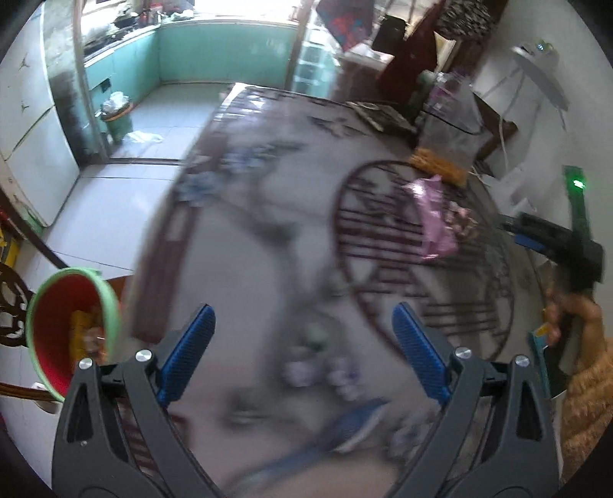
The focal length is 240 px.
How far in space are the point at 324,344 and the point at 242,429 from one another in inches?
4.99

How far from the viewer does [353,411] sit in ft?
0.646

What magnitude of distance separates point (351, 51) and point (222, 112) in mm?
759

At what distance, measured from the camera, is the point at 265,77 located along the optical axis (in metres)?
2.008

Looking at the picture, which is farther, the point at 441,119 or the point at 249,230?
the point at 441,119

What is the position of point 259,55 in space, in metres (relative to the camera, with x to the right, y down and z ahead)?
(-0.458, -1.837, 1.776)

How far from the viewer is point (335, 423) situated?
0.187 metres

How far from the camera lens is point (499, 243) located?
42.1 centimetres

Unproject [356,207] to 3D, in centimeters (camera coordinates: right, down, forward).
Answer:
(7.8, -5.0, 35.0)

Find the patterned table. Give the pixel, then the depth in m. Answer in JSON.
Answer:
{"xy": [238, 245], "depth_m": 0.271}

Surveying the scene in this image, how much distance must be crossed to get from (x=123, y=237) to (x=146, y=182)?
1.281 feet

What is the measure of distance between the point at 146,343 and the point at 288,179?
0.959 ft

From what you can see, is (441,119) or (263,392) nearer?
(263,392)

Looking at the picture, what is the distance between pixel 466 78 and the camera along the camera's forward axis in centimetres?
32.7

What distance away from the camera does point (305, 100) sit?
51.3cm

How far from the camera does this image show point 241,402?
0.596ft

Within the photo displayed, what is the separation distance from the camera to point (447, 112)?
1.295 ft

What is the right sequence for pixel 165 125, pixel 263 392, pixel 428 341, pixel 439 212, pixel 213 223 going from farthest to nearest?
pixel 165 125, pixel 439 212, pixel 213 223, pixel 263 392, pixel 428 341
